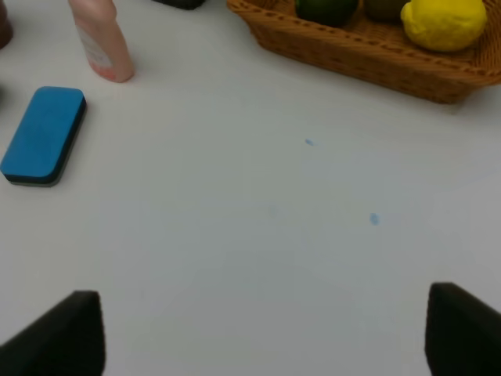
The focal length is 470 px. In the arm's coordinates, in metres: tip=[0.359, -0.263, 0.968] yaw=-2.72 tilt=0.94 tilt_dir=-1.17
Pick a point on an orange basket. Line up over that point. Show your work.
Orange basket: at (371, 51)
Spot straight below the gripper: below the picture
Error right in the picture ~ 0.116 m
Error up in the picture ~ 0.308 m
Picture right, in the arm's axes = (cos(yaw), sin(yaw)) = (cos(-2.72), sin(-2.72)) = (-0.912, -0.409)
Picture up, in the arm's axes = (-sin(yaw), cos(yaw)) = (0.409, -0.912)
Move = error right * picture right + error up * picture up = 0.116 * (-0.912, -0.409) + 0.308 * (0.409, -0.912) = (0.020, -0.328) m
Target = tip + move = (0.359, -0.263) + (0.020, -0.328) = (0.379, -0.591) m
Distance to move = sqrt(0.020**2 + (-0.328)**2) = 0.329 m
Lined up before the move (within 0.02 m)? 0.329 >= 0.02, so no
